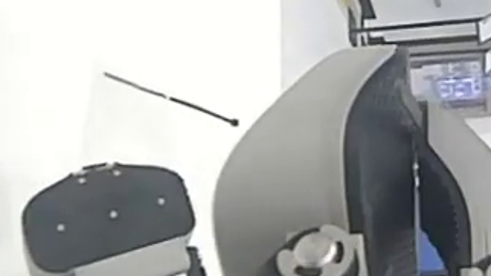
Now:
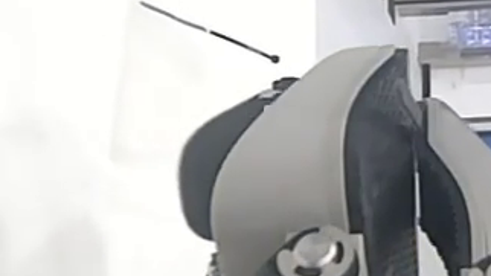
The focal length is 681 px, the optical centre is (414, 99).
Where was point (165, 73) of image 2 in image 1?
[128, 139]
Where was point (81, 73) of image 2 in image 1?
[48, 136]
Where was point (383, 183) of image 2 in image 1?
on the gripper
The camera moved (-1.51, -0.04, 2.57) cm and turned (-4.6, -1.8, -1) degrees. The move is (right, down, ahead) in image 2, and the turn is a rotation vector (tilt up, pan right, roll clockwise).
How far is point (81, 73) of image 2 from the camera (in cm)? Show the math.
In image 1: (48, 136)
Lens distortion: small
Without the rotation = (48, 136) rotated by (4.6, 1.8, 1) degrees = (75, 75)
Parallax in x = 75 − 81 = -6 px, too small to triangulate
Estimated depth ≈ 31.7 cm
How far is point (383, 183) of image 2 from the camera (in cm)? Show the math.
In image 1: it moves with the camera, so can't triangulate
Estimated depth ≈ 11.2 cm
